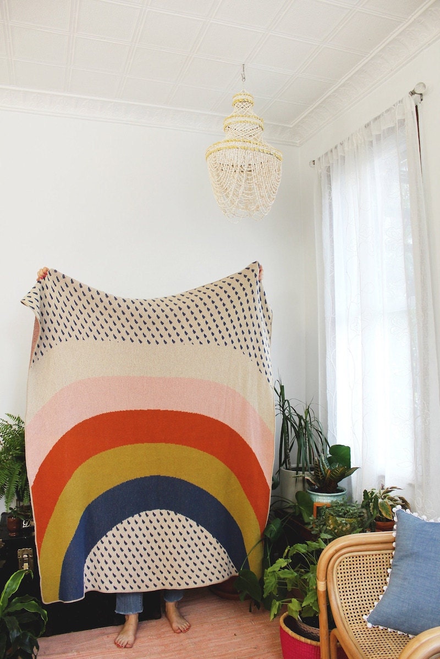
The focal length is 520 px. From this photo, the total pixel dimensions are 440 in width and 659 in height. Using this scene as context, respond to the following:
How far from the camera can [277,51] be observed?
8.14ft

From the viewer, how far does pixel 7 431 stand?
2516 millimetres

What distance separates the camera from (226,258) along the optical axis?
3.23 m

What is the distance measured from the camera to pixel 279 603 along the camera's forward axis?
2.03 m

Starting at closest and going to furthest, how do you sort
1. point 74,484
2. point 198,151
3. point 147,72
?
point 74,484 < point 147,72 < point 198,151

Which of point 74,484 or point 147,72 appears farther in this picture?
point 147,72

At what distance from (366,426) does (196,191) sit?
1.72 meters

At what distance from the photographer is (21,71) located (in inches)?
104

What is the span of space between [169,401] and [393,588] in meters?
1.17

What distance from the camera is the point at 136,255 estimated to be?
3.05m

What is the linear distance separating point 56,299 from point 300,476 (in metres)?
1.49

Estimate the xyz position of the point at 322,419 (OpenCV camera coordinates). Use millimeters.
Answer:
(612, 536, 3094)

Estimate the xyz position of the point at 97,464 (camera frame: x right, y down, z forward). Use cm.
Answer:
(-53, 59, 225)

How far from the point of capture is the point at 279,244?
337 centimetres

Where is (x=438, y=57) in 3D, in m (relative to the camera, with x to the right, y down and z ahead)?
(0.94, -1.18, 2.24)

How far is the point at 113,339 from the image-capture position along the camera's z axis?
2.30 metres

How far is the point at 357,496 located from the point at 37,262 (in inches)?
83.0

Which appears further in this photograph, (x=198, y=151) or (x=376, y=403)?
(x=198, y=151)

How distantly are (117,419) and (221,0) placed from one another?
1.81m

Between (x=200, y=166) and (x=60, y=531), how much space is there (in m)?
2.22

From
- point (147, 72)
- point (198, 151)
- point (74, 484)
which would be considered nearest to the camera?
point (74, 484)

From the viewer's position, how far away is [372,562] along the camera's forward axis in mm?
1779
